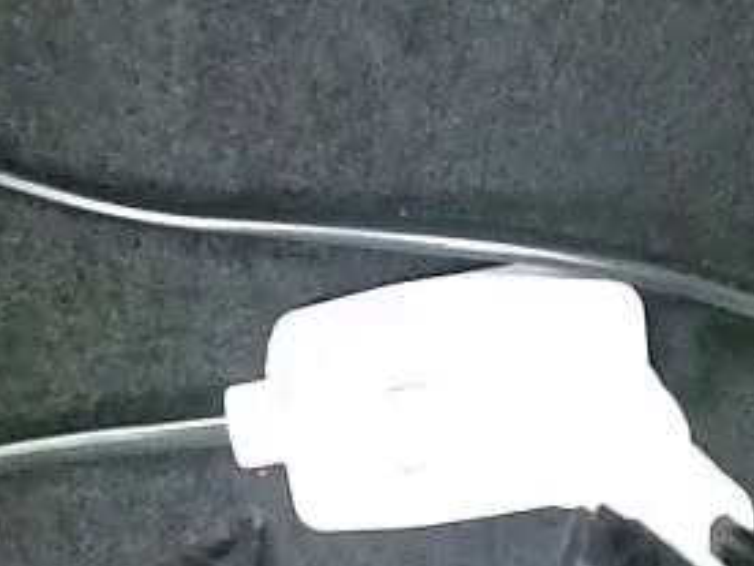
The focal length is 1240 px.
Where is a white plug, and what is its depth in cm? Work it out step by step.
Location: (495, 392)
Edge pixels: (484, 516), (510, 268)
Span in pixels = √((510 − 484)² + (516 − 268)²) = 249 px
Actual span ≈ 3.3 cm
Depth = focal length × actual span / span in pixels = 1240 × 3.3 / 249 = 16.4 cm
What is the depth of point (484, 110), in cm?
16.7
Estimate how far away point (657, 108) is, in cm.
16.6
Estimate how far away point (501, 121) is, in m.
0.17
